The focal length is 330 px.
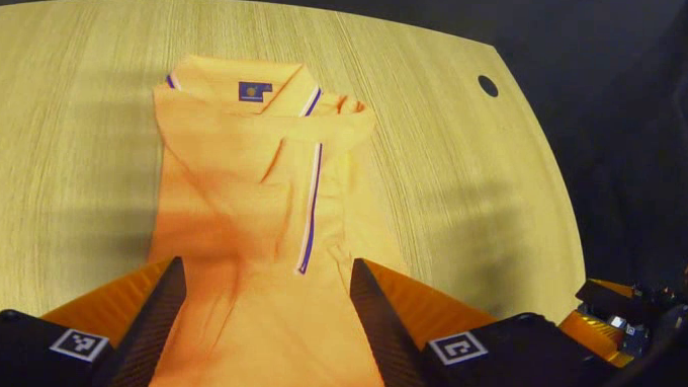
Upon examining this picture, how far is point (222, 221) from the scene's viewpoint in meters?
0.290

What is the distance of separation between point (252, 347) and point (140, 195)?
7.78 inches

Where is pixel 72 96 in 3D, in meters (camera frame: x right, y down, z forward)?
(-0.305, -0.112, 0.255)

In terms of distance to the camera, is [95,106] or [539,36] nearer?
[95,106]

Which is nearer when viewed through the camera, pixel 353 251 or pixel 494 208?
pixel 353 251

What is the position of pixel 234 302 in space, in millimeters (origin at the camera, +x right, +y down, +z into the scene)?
(-93, 117, 271)

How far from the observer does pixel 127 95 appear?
11.32 inches

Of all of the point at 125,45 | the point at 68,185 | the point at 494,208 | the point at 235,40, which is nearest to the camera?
the point at 68,185

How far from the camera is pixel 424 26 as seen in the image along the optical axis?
1.807ft

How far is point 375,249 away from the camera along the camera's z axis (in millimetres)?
351

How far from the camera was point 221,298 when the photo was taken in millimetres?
268

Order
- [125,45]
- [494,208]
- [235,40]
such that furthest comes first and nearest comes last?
1. [494,208]
2. [235,40]
3. [125,45]

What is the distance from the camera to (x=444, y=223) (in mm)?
403

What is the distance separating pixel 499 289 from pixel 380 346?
373mm

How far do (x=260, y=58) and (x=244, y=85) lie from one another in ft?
0.223

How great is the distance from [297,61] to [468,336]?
16.34 inches

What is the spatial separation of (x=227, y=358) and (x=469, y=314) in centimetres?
23.6

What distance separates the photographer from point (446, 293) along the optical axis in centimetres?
37.0

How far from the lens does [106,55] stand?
0.286m

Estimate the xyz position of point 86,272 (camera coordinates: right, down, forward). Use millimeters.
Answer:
(-222, 97, 219)

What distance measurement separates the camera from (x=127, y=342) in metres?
0.075

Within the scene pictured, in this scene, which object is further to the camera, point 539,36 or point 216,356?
point 539,36

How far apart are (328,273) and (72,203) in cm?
26.5
